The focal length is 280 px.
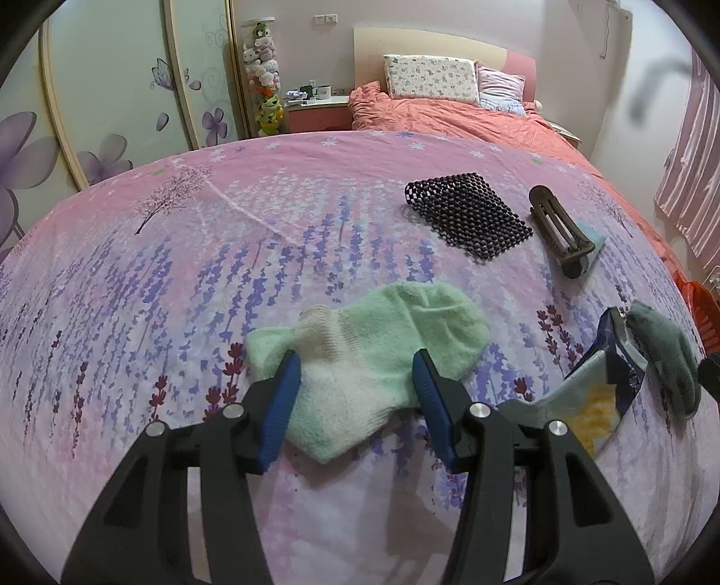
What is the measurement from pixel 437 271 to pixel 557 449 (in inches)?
5.16

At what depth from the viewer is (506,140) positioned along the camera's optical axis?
1100 mm

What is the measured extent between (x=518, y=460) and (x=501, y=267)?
141mm

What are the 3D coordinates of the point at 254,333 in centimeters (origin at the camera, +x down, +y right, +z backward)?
(2.1, -5.6, -13.9)

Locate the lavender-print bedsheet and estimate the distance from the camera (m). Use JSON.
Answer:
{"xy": [180, 279], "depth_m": 0.168}

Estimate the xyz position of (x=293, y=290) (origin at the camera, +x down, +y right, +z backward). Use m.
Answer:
(-0.002, -0.039, -0.161)

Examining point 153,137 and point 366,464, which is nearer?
point 366,464

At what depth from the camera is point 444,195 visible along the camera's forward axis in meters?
0.206

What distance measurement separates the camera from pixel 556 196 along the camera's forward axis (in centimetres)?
24.6

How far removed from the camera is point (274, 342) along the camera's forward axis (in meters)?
0.136

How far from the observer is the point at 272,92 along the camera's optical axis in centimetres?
151.6

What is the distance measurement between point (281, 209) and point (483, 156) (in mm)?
260

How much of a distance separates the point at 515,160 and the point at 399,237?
0.839 ft

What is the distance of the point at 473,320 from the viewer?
0.444 feet

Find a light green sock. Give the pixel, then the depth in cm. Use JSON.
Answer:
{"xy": [374, 356], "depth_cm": 13.1}

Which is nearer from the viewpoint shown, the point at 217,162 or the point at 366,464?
the point at 366,464

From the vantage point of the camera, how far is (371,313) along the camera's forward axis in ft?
0.473

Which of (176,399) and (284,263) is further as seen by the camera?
(284,263)

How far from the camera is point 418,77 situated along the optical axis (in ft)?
4.568
